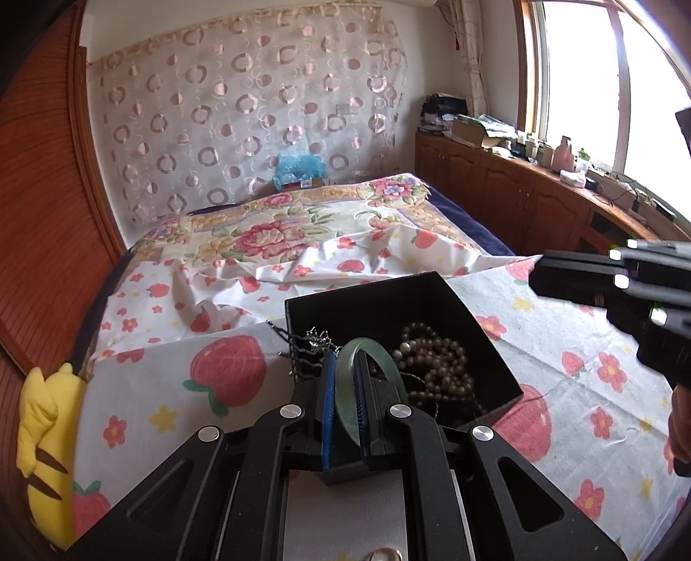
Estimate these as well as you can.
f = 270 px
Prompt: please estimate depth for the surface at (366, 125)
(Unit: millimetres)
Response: 1712 millimetres

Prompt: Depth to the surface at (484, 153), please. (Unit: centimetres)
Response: 130.6 centimetres

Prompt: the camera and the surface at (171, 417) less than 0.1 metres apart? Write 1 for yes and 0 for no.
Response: 0

